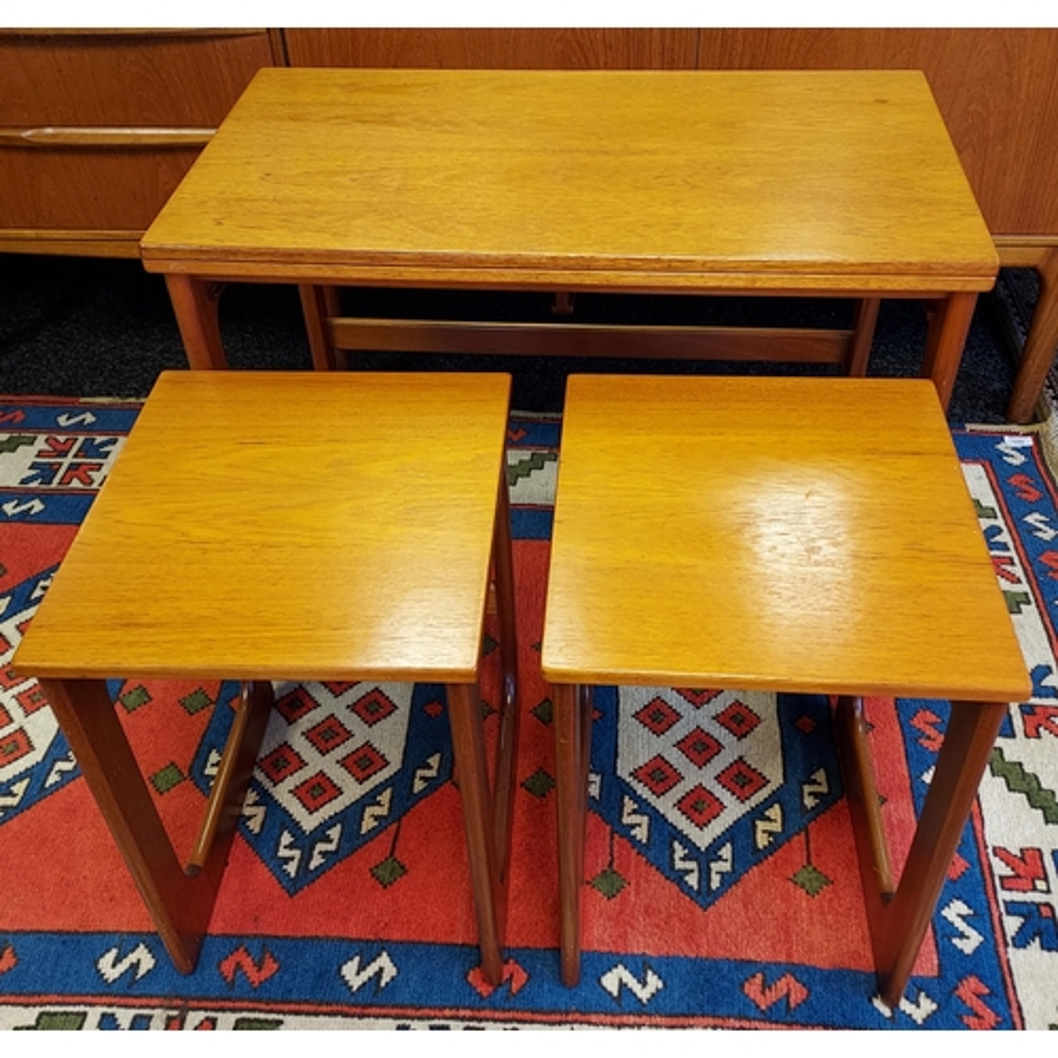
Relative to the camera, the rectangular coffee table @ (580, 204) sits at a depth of 159 cm.
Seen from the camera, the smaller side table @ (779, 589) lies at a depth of 136 cm.
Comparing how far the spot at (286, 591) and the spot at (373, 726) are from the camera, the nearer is the spot at (286, 591).
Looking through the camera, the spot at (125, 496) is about 147 cm away.
